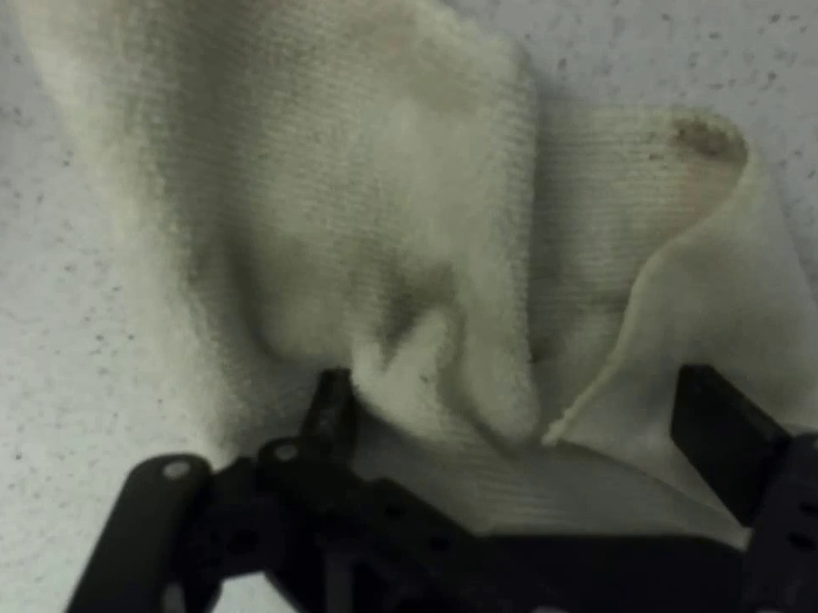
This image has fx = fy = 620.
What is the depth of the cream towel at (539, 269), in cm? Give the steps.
Physical span ≈ 15.3 cm
Edges: (120, 248), (807, 284)
Apparent span = √((807 − 120)² + (284 − 248)²) = 688 px
Depth = focal length × physical span / apparent span = 620 × 15.3 / 688 = 13.8 cm
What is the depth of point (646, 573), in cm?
8.8
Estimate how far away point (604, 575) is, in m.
0.087
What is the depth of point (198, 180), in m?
0.128
